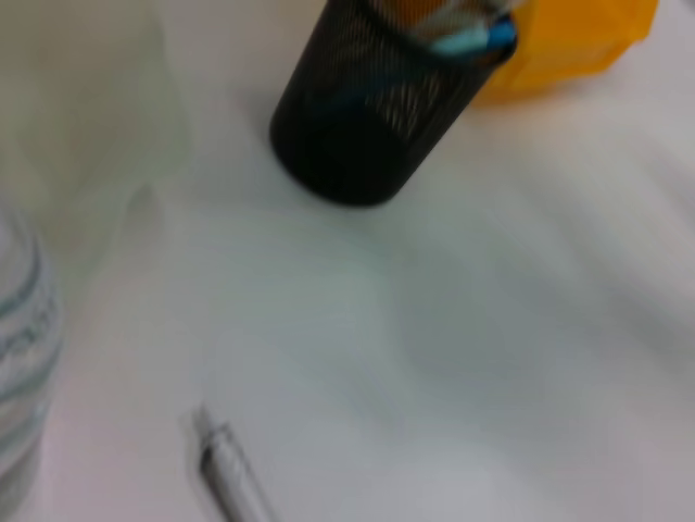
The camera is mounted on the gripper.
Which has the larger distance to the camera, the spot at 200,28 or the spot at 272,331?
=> Of the spot at 200,28 and the spot at 272,331, the more distant from the viewpoint is the spot at 200,28.
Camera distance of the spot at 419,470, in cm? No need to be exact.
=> Along the camera's viewing axis, the spot at 419,470 is 27 cm out.
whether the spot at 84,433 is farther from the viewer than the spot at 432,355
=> no
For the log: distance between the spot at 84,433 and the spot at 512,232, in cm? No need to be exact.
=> In the real scene, the spot at 84,433 and the spot at 512,232 are separated by 25 cm, point to point.
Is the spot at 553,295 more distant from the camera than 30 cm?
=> yes
